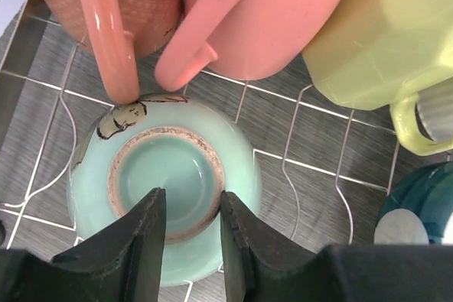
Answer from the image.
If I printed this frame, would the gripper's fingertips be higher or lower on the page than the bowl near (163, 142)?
In the frame, the gripper's fingertips appear lower than the bowl near (163, 142).
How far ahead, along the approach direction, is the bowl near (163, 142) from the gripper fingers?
In the gripper's forward direction, the gap from the tips to the bowl near (163, 142) measures 2.1 cm.
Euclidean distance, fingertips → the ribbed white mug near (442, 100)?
Straight-line range from the fingertips to the ribbed white mug near (442, 100): 16.1 cm.
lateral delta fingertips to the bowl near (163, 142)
The left-right offset of the bowl near (163, 142) with respect to the end effector is 1.3 cm to the left.
